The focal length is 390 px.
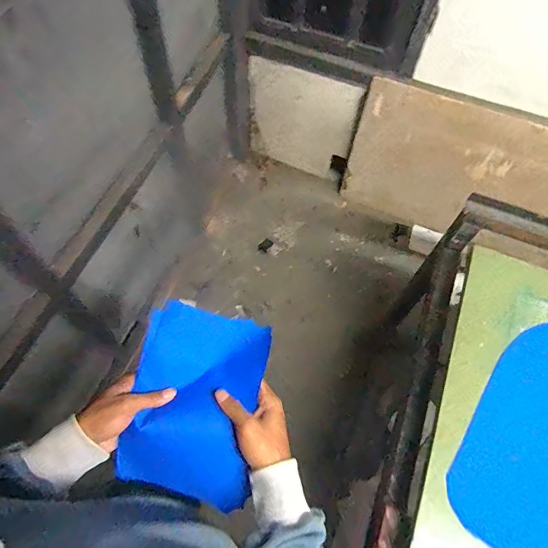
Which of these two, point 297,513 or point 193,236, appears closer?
point 297,513

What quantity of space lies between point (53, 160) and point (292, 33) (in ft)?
3.43

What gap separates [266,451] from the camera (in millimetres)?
448

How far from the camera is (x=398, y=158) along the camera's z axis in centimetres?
161.4

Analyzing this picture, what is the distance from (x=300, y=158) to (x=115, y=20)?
3.761 ft

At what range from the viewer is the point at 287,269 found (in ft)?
5.59

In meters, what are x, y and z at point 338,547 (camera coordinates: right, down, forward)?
(0.173, 0.730, 1.045)

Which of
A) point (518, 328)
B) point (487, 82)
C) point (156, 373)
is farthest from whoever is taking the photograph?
point (487, 82)

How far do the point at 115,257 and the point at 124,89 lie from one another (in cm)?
50.2

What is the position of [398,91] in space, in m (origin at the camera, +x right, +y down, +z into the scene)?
(0.455, -0.669, 1.435)

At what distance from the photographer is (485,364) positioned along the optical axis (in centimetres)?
70.5

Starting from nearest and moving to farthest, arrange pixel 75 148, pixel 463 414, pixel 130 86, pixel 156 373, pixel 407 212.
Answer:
pixel 156 373 → pixel 463 414 → pixel 75 148 → pixel 130 86 → pixel 407 212

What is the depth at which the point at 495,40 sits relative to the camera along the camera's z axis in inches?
51.16

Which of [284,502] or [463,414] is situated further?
[463,414]

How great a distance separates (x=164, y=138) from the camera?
116.5cm

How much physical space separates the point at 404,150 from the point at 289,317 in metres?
0.82

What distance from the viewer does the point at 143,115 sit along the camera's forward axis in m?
1.10

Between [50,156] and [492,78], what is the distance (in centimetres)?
142.5

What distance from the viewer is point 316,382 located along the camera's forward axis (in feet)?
4.62

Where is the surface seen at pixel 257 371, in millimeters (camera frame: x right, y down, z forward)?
(-22, 128, 514)

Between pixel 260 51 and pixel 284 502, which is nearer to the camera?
pixel 284 502

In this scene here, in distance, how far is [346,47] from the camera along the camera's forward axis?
144.5 cm

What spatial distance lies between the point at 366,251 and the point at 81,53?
1273mm
